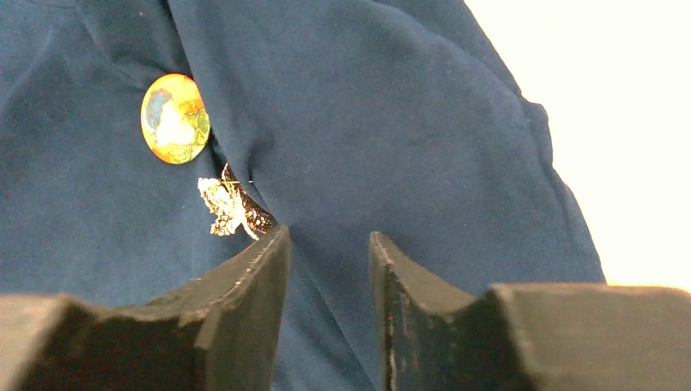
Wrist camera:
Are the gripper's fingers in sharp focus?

No, the fingers at the bottom of the photo look blurry.

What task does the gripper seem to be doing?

Probably handling the dark blue cloth

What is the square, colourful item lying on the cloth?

It's round, not square; it looks like a map-patterned disc.

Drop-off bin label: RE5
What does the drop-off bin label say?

The drop-off bin label says RE5.

hmm, the glittery brooch @ (232,208)... left of my hand or right?

Left

